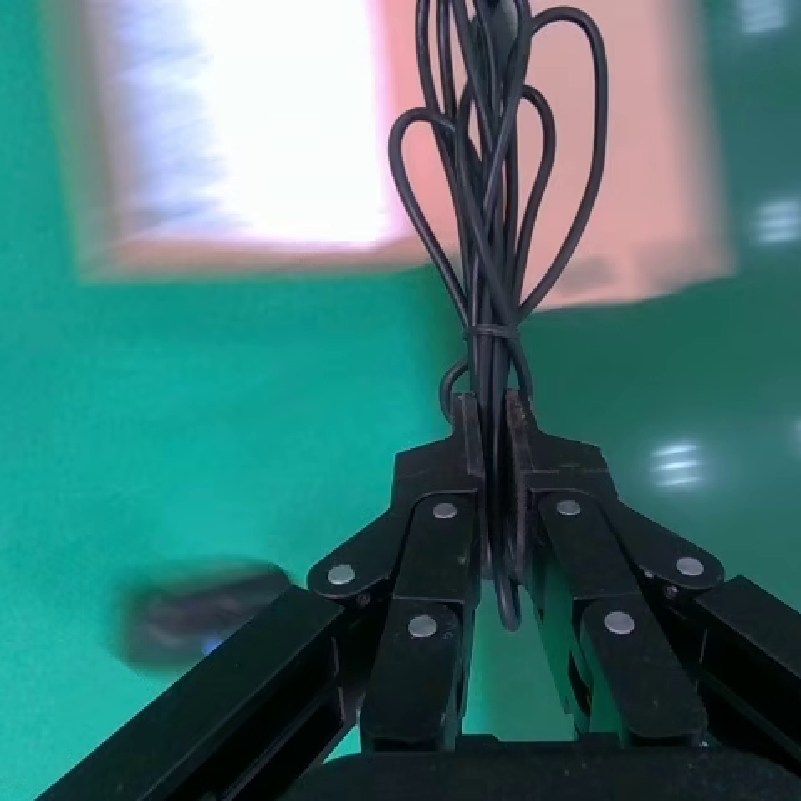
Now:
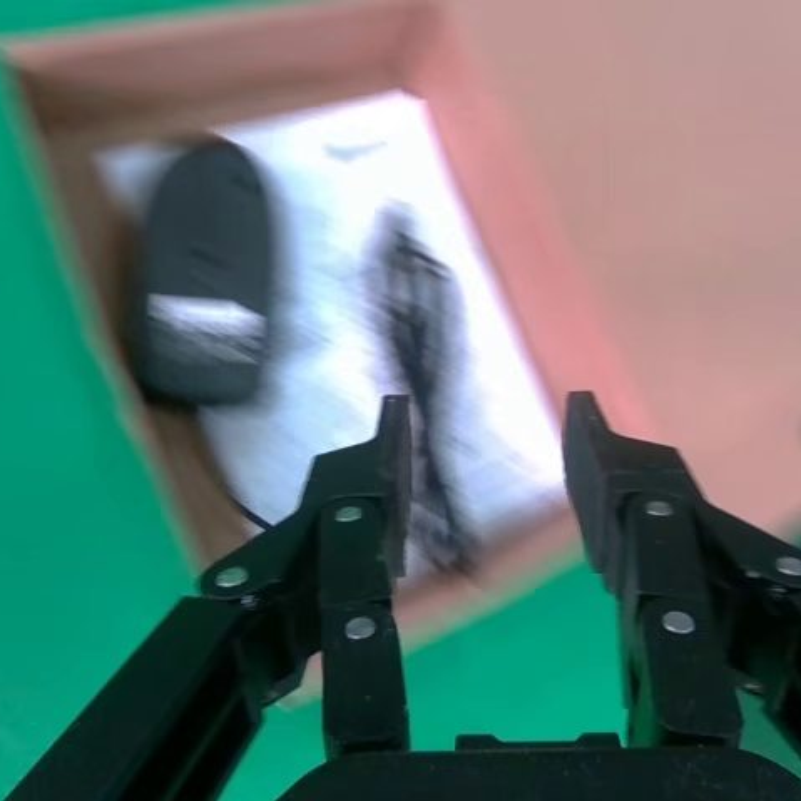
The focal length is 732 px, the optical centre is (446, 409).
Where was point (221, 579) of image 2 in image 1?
on the gripper
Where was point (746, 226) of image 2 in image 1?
[562, 118]
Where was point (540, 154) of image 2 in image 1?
out of view
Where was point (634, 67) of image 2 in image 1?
out of view
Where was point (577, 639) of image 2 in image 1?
[355, 380]
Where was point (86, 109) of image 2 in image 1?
out of view
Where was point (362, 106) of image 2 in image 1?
out of view
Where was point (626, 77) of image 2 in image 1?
out of view
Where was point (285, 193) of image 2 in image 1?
out of view
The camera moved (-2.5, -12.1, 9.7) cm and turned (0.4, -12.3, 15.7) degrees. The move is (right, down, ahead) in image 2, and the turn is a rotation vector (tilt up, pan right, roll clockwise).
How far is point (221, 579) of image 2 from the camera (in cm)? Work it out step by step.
Same point in image 1: it moves with the camera, so can't triangulate
Depth ≈ 11.3 cm
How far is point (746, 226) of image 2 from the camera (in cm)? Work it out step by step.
Same point in image 1: (562, 118)
Lens distortion: small
With the camera's turn undone = (562, 118) rotated by (-0.4, 12.3, -15.7) degrees = (640, 67)
Shift in y = 67 − 226 = -159 px
Pixels from centre = 67 − 409 = -342 px
Depth = (focal length × move down − pixels from centre × move ahead) / shift = (732 × (-12.1) − (-342) × 9.7) / (-159) = (-8857.2 − (-3317.4)) / (-159) = -5539.8 / (-159) = 34.8 cm
